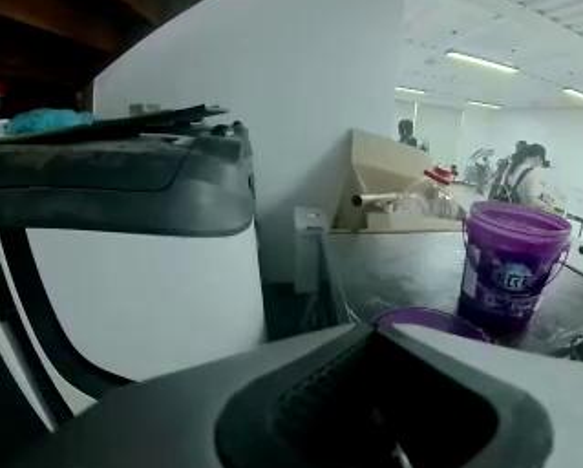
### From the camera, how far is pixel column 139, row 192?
0.31 metres

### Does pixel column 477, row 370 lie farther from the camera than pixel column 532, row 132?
no

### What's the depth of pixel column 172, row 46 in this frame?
1.26 metres

